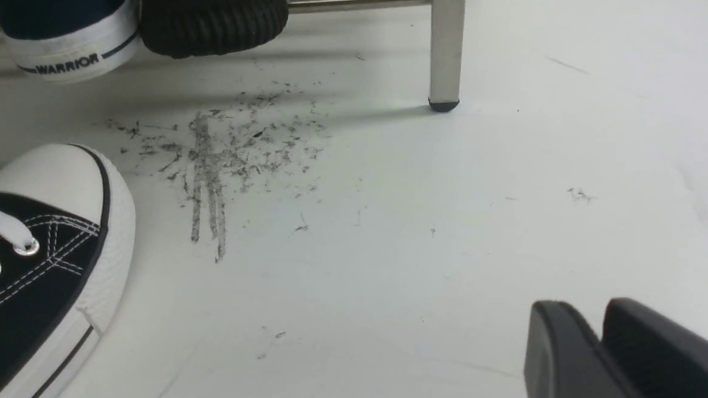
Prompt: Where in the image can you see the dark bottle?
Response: Dark bottle not found.

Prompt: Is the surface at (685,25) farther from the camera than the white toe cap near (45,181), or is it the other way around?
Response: surface at (685,25)

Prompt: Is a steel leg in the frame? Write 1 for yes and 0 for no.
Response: 1

